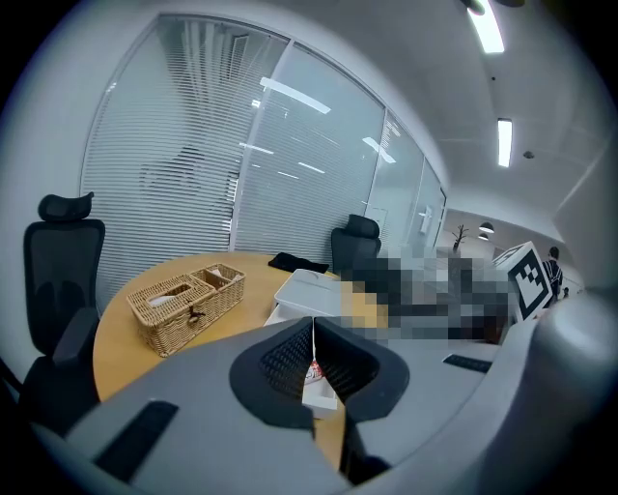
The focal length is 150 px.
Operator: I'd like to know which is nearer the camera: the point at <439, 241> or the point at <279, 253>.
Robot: point at <279, 253>
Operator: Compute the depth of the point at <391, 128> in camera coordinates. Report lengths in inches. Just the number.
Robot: 45.5
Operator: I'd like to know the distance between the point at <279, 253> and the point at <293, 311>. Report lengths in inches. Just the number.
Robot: 22.4
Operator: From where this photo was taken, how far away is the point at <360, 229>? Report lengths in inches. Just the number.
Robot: 43.8
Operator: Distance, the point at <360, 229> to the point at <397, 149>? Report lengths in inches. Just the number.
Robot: 43.1
